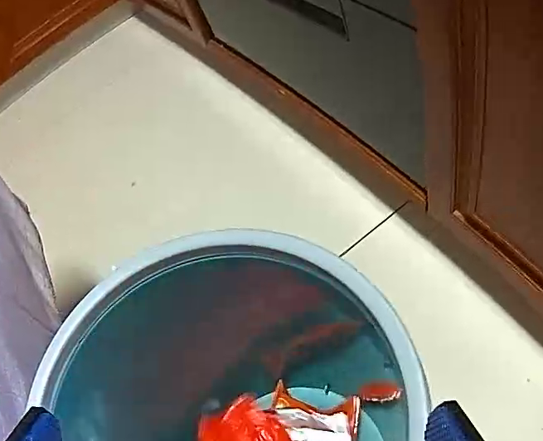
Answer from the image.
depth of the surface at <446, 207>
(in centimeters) 62.1
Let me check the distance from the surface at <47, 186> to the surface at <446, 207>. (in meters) 0.865
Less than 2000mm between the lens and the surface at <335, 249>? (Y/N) Y.
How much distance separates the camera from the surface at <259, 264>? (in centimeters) 31.3
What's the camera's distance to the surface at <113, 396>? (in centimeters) 33.9
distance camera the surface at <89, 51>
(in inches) 54.4
